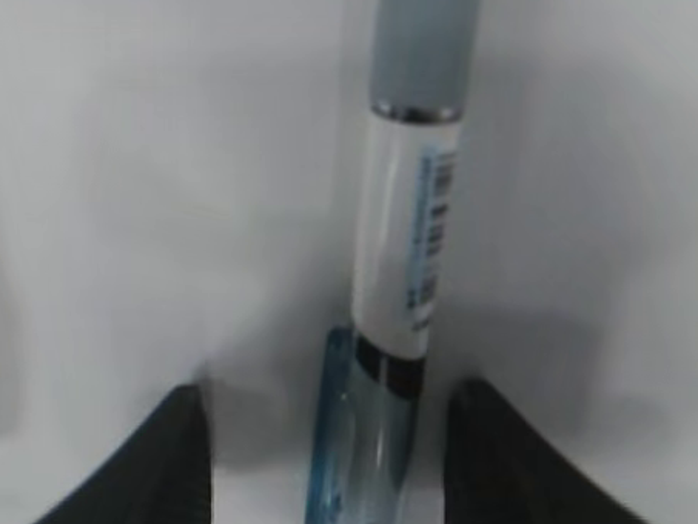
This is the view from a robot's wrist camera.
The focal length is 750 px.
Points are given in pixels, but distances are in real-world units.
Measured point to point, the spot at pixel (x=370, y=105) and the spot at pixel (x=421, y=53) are 1 centimetre apart.
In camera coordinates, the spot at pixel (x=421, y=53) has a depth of 9 centimetres.
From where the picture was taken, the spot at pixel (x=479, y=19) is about 9 centimetres away.
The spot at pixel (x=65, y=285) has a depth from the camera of 11 centimetres.
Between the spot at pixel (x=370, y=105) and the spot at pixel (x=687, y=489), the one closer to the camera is the spot at pixel (x=370, y=105).
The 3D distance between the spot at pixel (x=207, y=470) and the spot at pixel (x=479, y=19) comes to 7 centimetres.
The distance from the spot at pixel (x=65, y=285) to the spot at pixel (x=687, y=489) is 10 centimetres.
